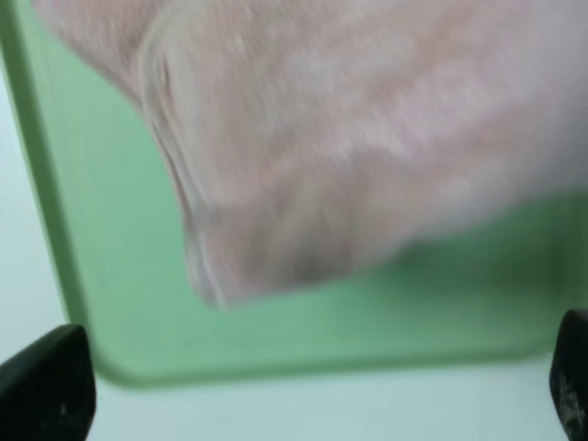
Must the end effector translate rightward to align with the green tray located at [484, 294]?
Yes

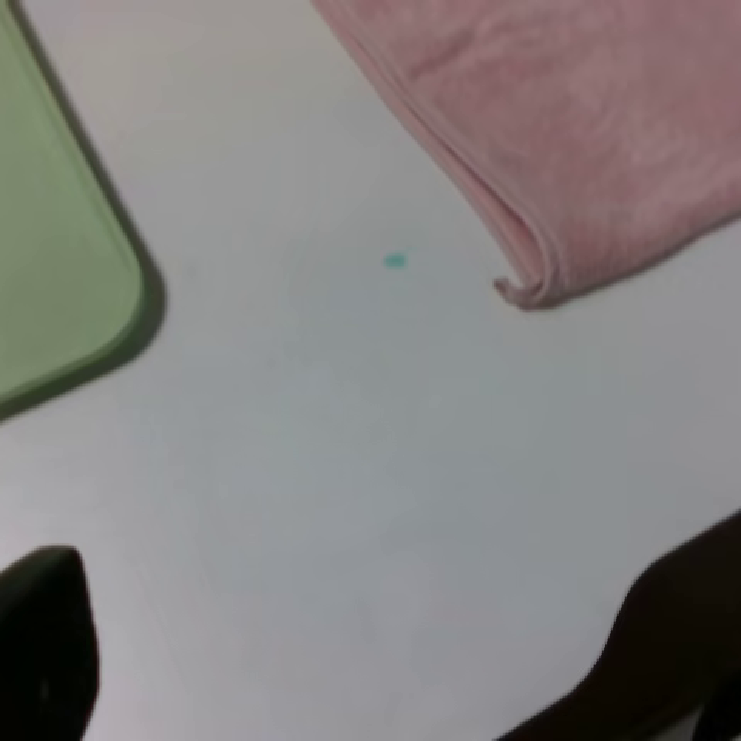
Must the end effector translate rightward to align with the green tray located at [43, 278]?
No

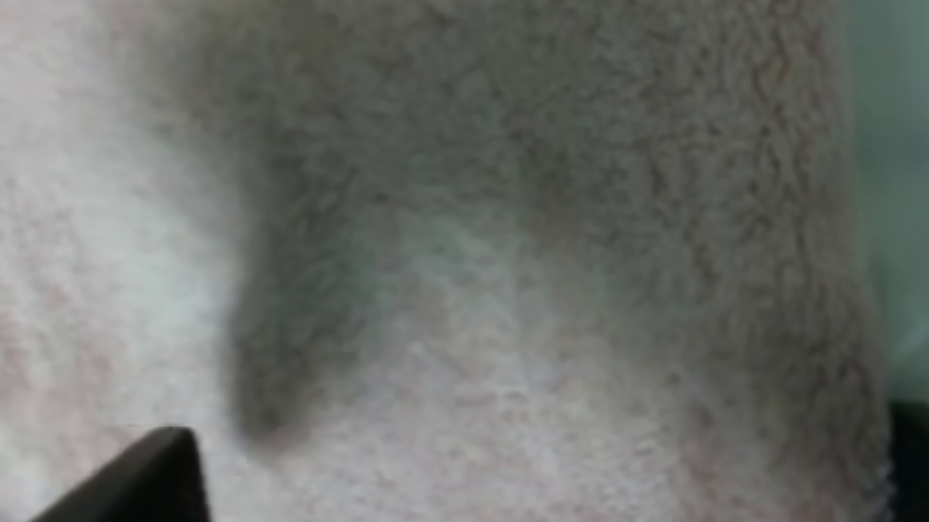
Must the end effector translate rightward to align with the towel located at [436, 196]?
No

